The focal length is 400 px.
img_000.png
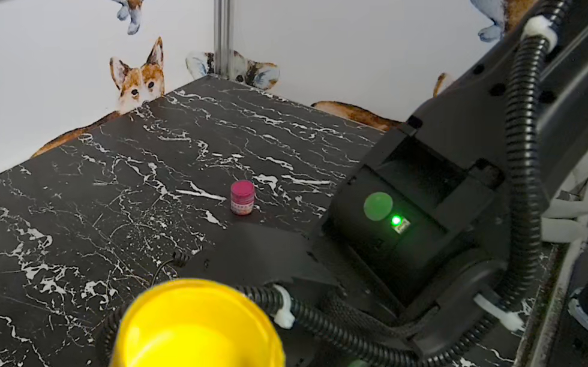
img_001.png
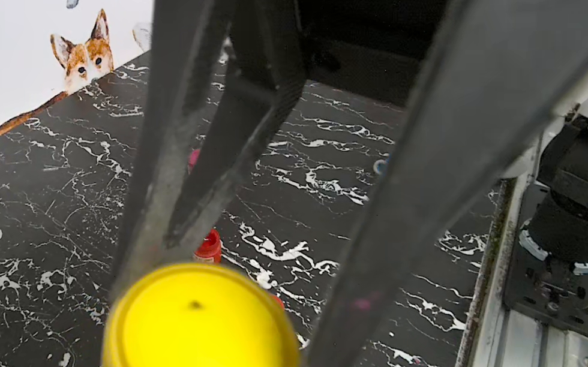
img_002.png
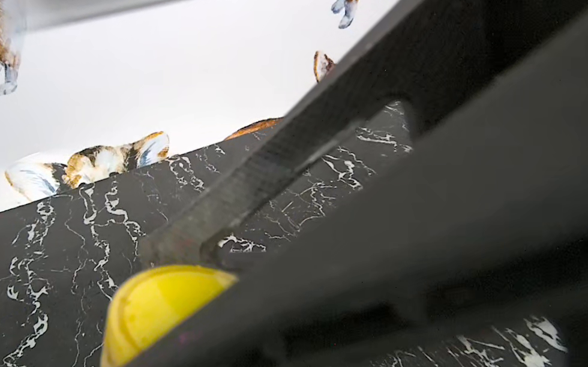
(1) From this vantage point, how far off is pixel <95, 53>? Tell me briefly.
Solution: Measured from the camera, pixel <95, 53> is 58 cm away.
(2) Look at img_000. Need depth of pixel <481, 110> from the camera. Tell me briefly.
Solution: The range from the camera to pixel <481, 110> is 22 cm.
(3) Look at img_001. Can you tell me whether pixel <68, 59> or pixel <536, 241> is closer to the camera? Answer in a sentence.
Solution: Comparing how far pixel <68, 59> and pixel <536, 241> are from the camera, the nearer is pixel <536, 241>.
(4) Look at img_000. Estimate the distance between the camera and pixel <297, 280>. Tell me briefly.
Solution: The depth of pixel <297, 280> is 19 cm.
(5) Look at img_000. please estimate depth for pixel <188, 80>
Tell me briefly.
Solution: The photo places pixel <188, 80> at a depth of 95 cm.
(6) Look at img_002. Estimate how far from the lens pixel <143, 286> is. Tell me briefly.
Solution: The depth of pixel <143, 286> is 7 cm.
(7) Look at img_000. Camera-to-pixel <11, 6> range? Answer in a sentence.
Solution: Relative to the camera, pixel <11, 6> sits at a depth of 55 cm.
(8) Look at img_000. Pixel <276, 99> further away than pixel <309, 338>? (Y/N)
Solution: Y
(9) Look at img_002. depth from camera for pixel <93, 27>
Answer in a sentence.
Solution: Relative to the camera, pixel <93, 27> sits at a depth of 57 cm.
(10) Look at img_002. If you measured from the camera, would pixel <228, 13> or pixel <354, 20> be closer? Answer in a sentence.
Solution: Looking at pixel <228, 13> and pixel <354, 20>, what sits nearer the lens is pixel <228, 13>.
